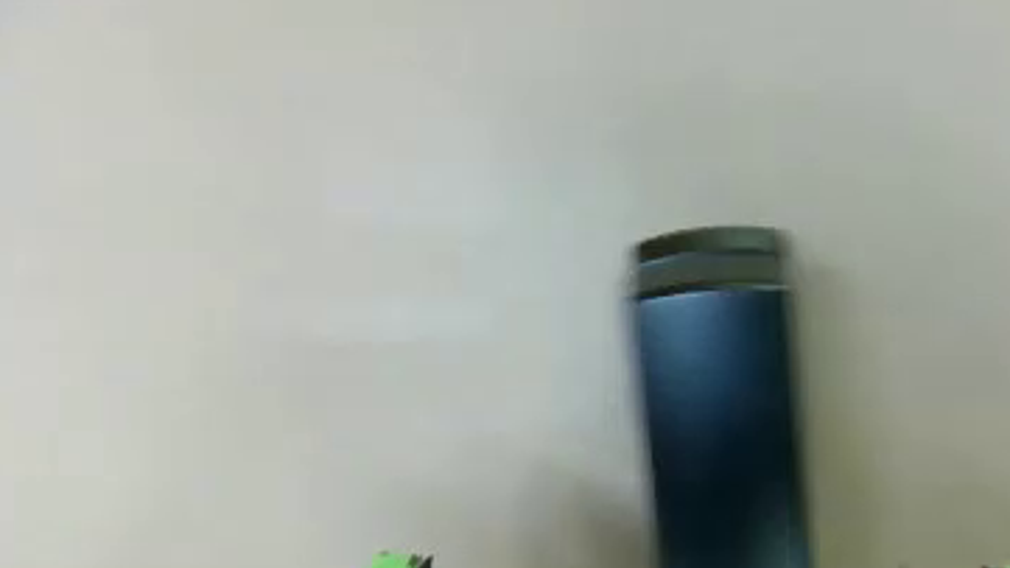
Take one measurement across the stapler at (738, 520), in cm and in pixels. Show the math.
True size ≈ 2.7 cm
Endpoints: (654, 529), (808, 514)
Size in the image = √((808 − 654)² + (529 − 514)²) = 155 px
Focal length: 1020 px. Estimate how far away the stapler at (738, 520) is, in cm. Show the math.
Distance from the camera = focal length × true size ÷ size in the image = 1020 × 2.7 ÷ 155 = 17.8 cm
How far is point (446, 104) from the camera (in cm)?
22.4
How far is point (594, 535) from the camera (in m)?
0.22
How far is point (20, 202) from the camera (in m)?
0.23
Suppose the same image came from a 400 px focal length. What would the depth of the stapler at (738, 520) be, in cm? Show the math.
Distance from the camera = focal length × true size ÷ size in the image = 400 × 2.7 ÷ 155 = 7.0 cm
